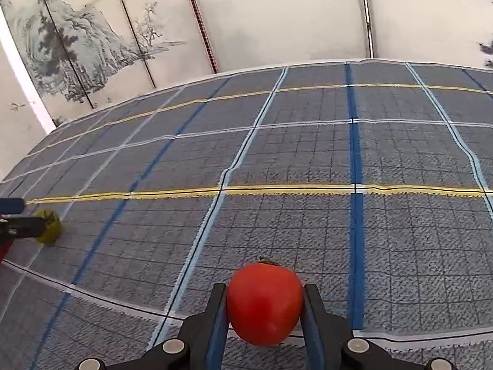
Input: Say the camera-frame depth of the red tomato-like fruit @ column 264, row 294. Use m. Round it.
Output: 0.10 meters
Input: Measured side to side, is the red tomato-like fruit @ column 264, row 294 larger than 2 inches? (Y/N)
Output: N
